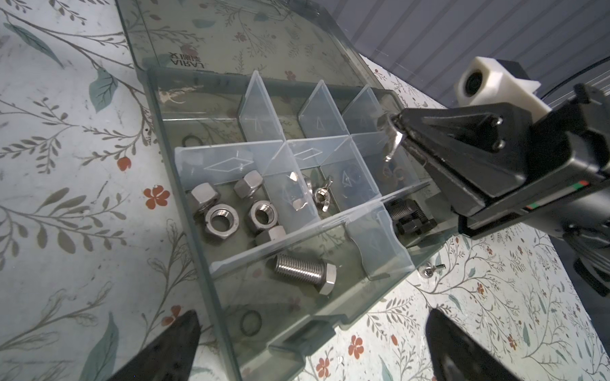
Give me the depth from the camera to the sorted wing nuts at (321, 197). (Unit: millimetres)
242 mm
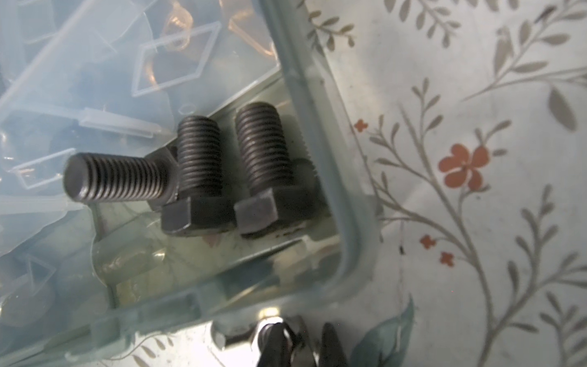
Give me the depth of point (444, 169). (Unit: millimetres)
80 mm
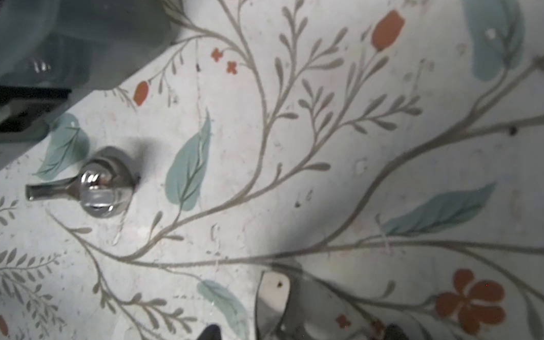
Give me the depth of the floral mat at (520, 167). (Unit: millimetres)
77 mm
